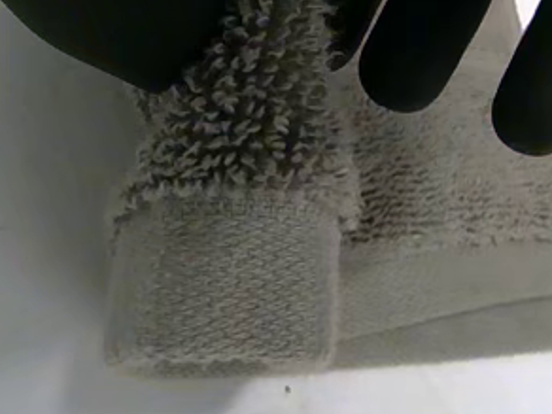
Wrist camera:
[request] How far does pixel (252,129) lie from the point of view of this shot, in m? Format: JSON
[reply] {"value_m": 0.103}
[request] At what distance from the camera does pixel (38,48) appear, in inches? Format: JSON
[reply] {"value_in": 6.1}
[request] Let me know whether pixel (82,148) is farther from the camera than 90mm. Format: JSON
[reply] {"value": true}
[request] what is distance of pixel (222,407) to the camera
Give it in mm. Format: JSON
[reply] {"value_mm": 149}
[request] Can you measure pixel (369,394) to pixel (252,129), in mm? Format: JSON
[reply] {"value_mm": 89}
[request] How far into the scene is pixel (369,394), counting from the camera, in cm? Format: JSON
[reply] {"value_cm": 17.1}
